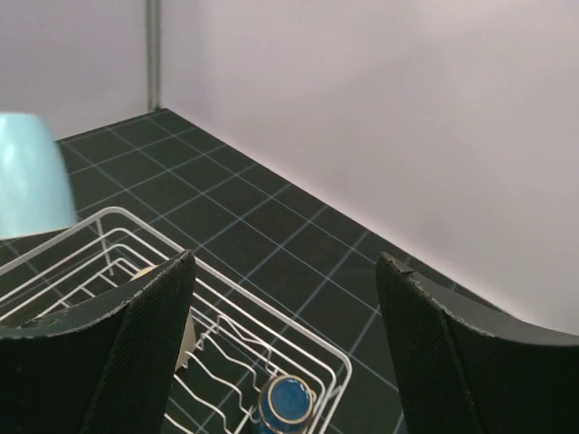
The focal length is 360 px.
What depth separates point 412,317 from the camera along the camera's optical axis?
0.343 feet

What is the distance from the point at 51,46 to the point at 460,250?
0.93 metres

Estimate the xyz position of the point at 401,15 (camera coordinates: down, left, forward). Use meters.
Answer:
(-0.337, -0.185, 0.588)

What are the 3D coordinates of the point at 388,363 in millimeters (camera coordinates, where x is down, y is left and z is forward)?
(231, -154, 556)

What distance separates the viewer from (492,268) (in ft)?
2.29

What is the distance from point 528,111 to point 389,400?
0.49 m

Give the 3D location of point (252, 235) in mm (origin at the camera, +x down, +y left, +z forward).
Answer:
(37, 74, 693)

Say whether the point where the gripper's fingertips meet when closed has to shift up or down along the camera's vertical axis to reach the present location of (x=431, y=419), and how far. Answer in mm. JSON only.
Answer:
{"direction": "down", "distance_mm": 35}

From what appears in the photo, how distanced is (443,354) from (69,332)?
81mm

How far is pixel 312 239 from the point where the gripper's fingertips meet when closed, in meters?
0.58

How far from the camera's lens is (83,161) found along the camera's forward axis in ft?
2.41

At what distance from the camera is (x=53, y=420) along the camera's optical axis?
2.59 inches

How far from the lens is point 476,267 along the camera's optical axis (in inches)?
28.09

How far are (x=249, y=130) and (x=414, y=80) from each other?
0.41 metres

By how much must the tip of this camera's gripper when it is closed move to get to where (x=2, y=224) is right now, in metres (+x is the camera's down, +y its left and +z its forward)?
(-0.012, 0.228, 0.131)

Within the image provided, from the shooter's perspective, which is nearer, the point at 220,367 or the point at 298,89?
the point at 220,367

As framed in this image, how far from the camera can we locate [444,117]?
0.62 meters

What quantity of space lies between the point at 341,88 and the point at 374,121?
94mm

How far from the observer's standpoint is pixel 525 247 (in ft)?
2.12

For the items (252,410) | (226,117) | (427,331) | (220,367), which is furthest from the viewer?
(226,117)

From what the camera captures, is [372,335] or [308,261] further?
[308,261]

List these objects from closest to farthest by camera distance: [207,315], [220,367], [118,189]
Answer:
[220,367], [207,315], [118,189]

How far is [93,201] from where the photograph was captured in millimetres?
660

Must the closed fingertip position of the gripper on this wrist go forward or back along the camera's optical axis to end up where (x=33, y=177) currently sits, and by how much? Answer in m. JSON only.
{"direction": "forward", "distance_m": 0.143}

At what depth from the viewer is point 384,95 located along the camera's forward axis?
2.168ft

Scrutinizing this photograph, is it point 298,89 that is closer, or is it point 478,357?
point 478,357

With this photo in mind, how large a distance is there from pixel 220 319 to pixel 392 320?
1.499 ft
